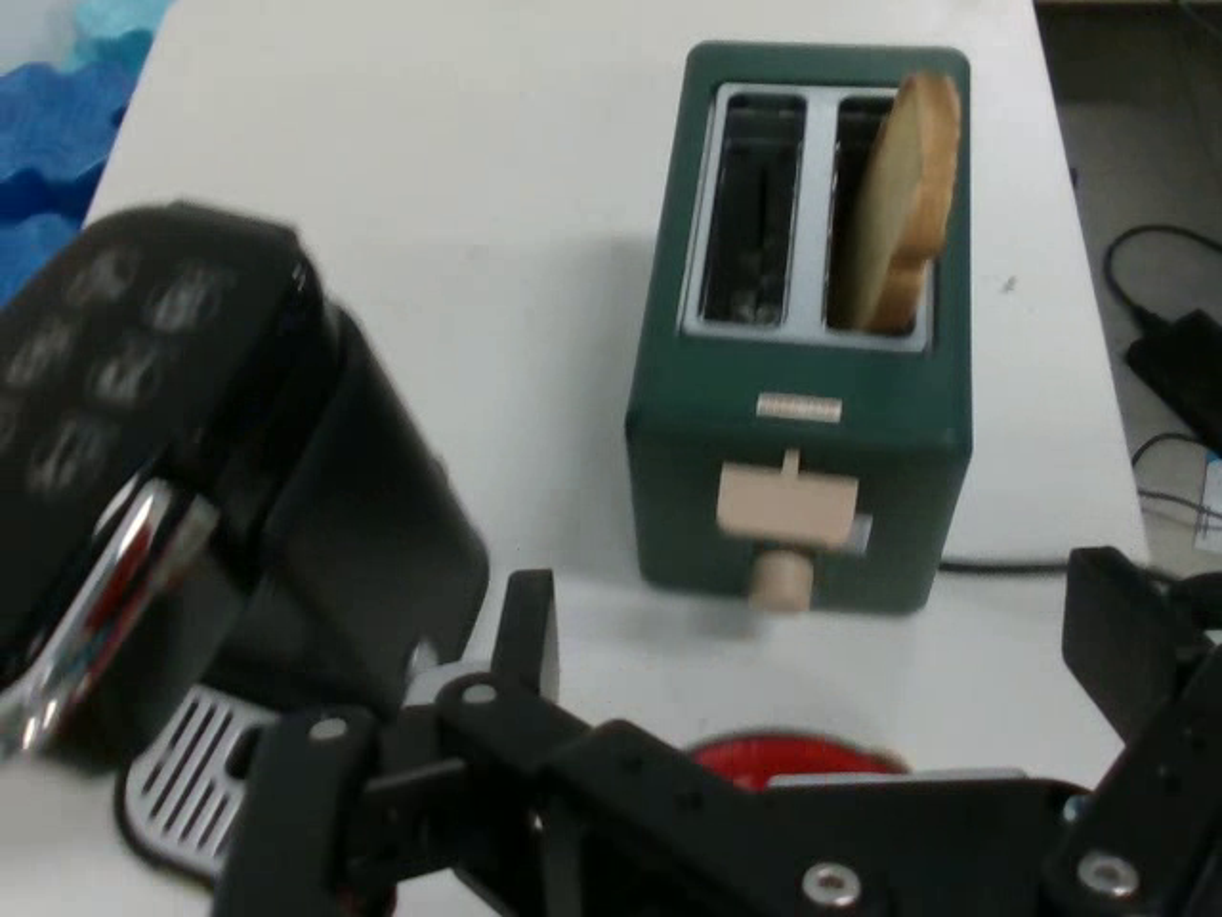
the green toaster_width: 4.8 inches
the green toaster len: 9.7 inches
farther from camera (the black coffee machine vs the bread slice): the bread slice
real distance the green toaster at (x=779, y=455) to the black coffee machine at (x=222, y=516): 7.7 inches
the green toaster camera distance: 16.7 inches
